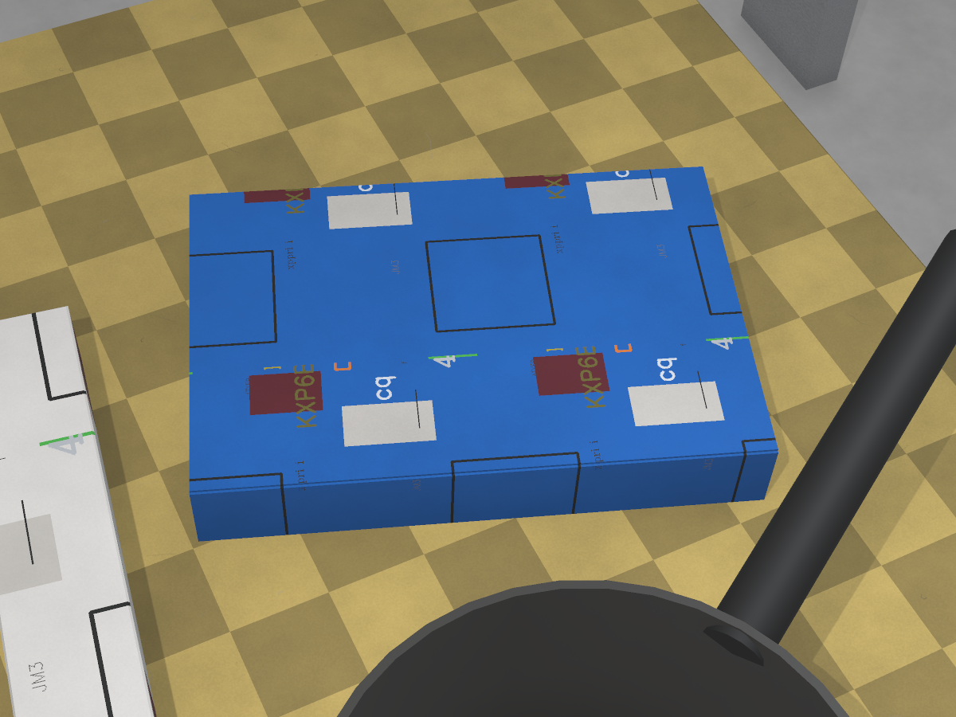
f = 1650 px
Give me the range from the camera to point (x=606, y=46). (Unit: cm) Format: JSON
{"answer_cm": 80.9}

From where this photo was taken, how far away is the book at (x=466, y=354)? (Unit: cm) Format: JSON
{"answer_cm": 64.5}

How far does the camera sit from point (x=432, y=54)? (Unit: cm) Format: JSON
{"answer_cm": 80.2}

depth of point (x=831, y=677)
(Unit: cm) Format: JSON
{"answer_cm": 60.0}

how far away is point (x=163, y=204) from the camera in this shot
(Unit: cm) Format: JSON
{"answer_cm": 73.5}

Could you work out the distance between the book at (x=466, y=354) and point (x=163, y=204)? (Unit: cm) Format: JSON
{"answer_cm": 17.6}

